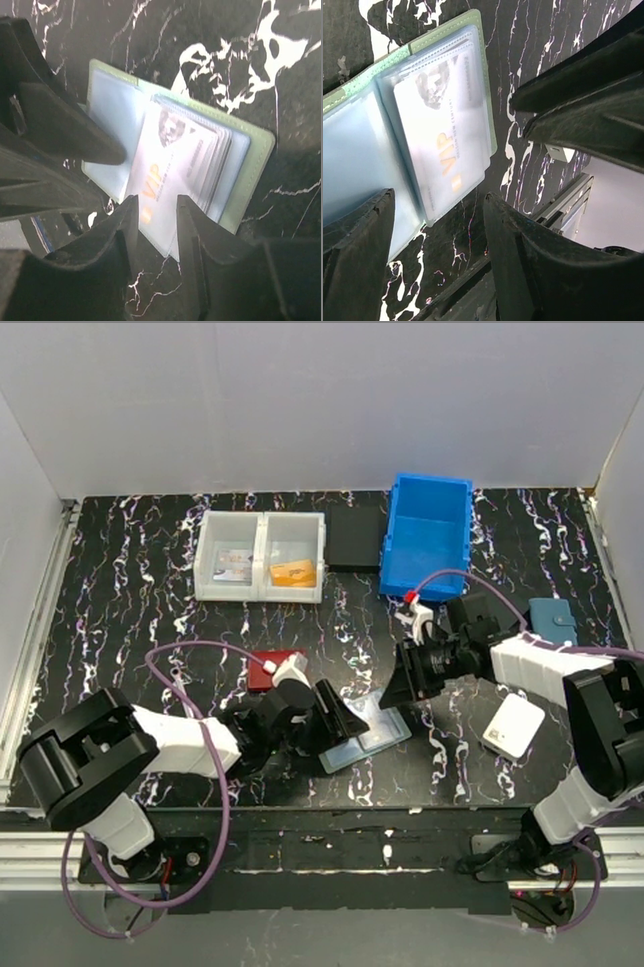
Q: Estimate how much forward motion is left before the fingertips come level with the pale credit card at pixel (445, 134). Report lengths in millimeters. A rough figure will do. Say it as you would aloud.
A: thirty-two millimetres
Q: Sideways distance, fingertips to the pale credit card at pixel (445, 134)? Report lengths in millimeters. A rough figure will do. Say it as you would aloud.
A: four millimetres to the right
